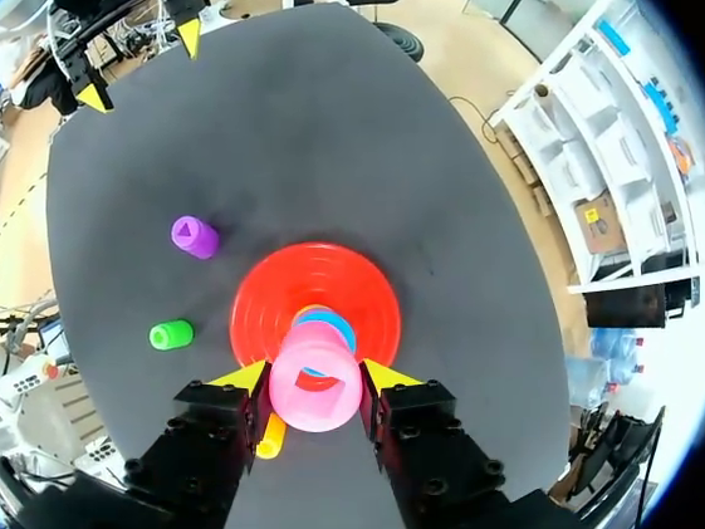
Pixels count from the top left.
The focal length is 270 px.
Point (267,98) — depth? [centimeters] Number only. 29.1
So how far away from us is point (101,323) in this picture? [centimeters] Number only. 21.9
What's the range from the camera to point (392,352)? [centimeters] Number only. 24.8
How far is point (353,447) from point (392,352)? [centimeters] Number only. 12.6
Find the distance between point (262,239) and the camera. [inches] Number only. 10.5
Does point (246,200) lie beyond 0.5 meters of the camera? no
